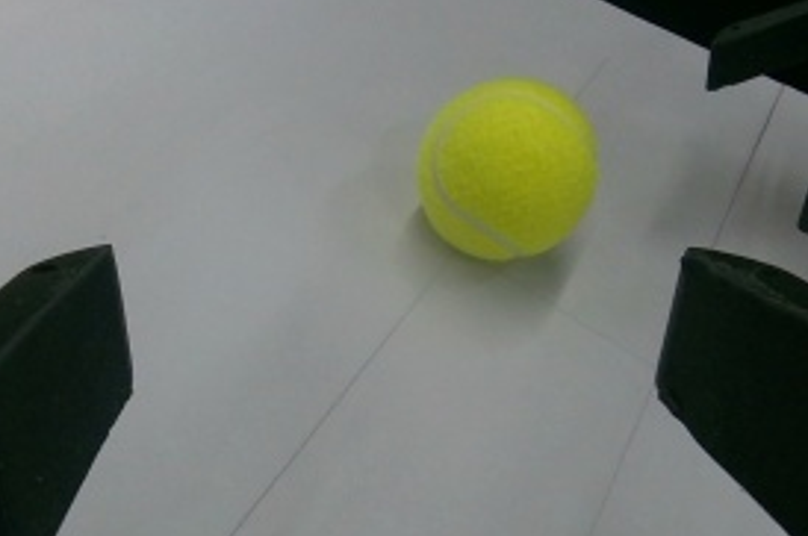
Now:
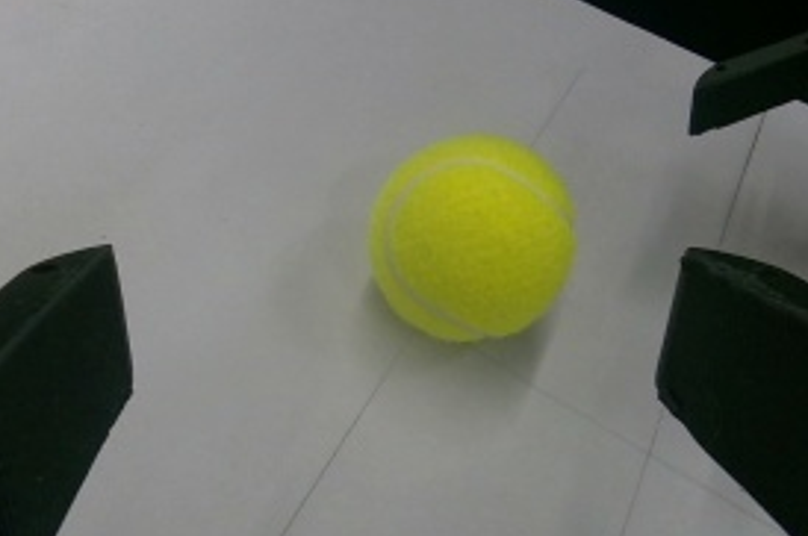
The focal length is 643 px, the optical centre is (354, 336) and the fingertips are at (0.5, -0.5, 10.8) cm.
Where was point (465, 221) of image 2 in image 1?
[503, 139]
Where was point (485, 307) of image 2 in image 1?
[518, 217]
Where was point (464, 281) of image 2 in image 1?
[501, 192]
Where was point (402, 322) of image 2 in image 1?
[443, 242]
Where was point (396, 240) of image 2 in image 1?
[442, 158]
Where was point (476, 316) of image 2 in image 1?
[509, 227]
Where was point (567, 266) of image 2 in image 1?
[591, 190]
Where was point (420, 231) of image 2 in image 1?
[463, 149]
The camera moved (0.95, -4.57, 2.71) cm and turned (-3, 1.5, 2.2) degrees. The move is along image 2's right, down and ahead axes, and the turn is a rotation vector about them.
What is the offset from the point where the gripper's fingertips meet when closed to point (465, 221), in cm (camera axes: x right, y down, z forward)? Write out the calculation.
In image 1: (503, 139)
Lens distortion: small
With the camera's turn undone = (503, 139) rotated by (3, -1.5, -2.2) degrees = (479, 97)
Shift in y = 97 - 221 = -124 px
Pixels from centre = 97 - 336 = -239 px
Depth = (focal length × move down - pixels from centre × move ahead) / shift = (643 × (-4.57) - (-239) × 2.71) / (-124) = (-2938.51 - (-647.69)) / (-124) = -2290.82 / (-124) = 18.5 cm
Right of the camera = (x - centre x) × depth / focal length = (465 - 354) × 18.5 / 643 = 3.2 cm
Down from the camera = (y - centre y) × depth / focal length = (221 - 336) × 18.5 / 643 = -3.3 cm
From the fingertips = (right, down, depth) - fingertips = (3.2, -3.3, 18.5) - (0.5, -0.5, 10.8) = (2.7, -2.8, 7.7) cm
If I closed now, would that point be between the fingertips? no
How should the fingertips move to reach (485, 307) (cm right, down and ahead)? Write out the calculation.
In image 1: (518, 217)
Lens distortion: small
With the camera's turn undone = (518, 217) rotated by (3, -1.5, -2.2) degrees = (497, 177)
Shift in y = 177 - 307 = -130 px
Pixels from centre = 177 - 336 = -159 px
Depth = (focal length × move down - pixels from centre × move ahead) / shift = (643 × (-4.57) - (-159) × 2.71) / (-130) = (-2938.51 - (-430.89)) / (-130) = -2507.62 / (-130) = 19.3 cm
Right of the camera = (x - centre x) × depth / focal length = (485 - 354) × 19.3 / 643 = 3.9 cm
Down from the camera = (y - centre y) × depth / focal length = (307 - 336) × 19.3 / 643 = -0.9 cm
From the fingertips = (right, down, depth) - fingertips = (3.9, -0.9, 19.3) - (0.5, -0.5, 10.8) = (3.4, -0.4, 8.5) cm
If I closed now, would that point be between the fingertips? no
